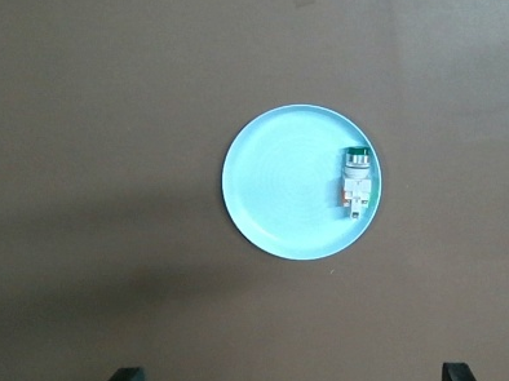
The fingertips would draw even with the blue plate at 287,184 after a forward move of 43.8 centimetres.
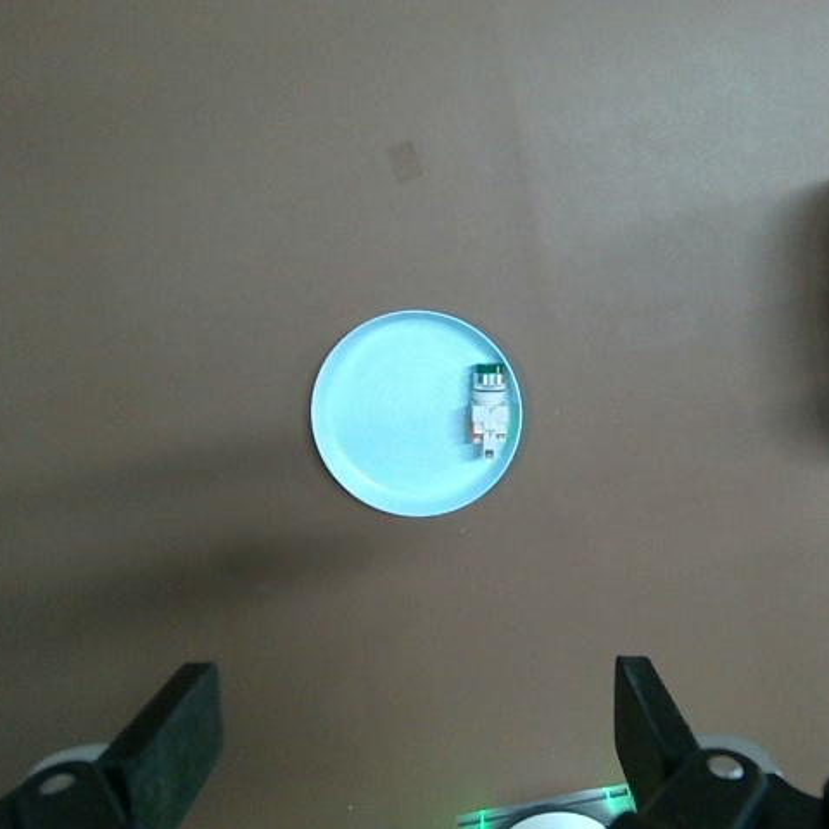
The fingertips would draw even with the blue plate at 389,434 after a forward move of 44.4 centimetres.
